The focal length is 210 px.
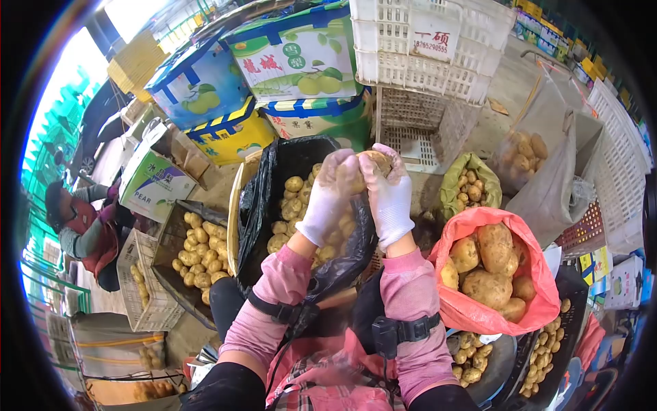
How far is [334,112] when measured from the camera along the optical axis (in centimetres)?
73.1

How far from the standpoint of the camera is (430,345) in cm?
25.8

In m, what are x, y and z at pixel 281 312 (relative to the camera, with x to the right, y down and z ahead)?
(-0.091, 0.146, 0.306)

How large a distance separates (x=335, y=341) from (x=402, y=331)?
1.299 feet

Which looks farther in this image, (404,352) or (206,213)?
(206,213)

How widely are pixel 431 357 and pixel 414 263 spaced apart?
156 millimetres

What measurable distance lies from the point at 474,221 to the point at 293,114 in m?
0.761

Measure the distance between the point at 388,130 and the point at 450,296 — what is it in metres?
0.919

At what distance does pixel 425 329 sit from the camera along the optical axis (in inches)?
10.54

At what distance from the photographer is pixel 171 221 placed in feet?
2.706

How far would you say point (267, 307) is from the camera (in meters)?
0.301

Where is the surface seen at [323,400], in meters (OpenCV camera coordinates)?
(-0.022, 0.264, 0.226)

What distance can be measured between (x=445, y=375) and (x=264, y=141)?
1.113 metres

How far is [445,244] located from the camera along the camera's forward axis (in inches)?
12.72

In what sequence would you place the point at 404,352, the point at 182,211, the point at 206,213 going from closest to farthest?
the point at 404,352, the point at 206,213, the point at 182,211

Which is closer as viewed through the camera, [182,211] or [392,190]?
[392,190]

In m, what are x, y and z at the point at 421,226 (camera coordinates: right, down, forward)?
(0.331, 0.018, 0.795)

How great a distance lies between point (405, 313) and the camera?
0.283m

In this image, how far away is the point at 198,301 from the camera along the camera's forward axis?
27.69 inches

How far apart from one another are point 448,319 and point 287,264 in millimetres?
348

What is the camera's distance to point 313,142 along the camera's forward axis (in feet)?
1.979

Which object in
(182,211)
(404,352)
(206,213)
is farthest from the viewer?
(182,211)

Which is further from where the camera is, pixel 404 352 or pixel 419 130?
pixel 419 130
